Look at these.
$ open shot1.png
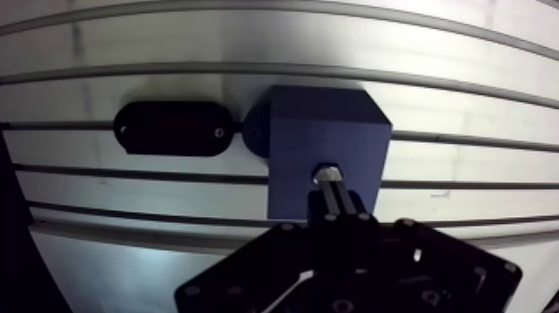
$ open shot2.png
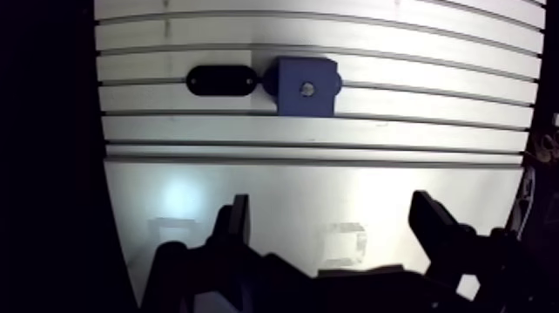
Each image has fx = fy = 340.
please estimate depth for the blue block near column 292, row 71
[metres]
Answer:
0.416 m.
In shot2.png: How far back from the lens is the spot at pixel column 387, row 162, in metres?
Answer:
About 0.542 m from the camera.
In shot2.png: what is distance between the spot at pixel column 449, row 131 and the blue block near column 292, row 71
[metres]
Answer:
It's about 0.306 m.
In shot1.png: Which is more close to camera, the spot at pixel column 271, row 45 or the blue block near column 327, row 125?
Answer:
The blue block near column 327, row 125 is closer to the camera.
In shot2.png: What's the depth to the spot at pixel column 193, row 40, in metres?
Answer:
It's about 0.460 m away.
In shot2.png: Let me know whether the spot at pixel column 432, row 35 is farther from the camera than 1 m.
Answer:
No.
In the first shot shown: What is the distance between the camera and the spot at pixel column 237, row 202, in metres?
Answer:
Roughly 0.307 m from the viewpoint.
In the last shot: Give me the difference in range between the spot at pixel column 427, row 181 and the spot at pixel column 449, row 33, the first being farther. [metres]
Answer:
by 0.076 m
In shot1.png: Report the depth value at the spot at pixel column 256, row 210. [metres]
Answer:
Somewhere near 0.312 m.
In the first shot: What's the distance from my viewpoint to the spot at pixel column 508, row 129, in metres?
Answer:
Maybe 0.271 m.
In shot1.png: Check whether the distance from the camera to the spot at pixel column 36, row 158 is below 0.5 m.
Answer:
Yes.
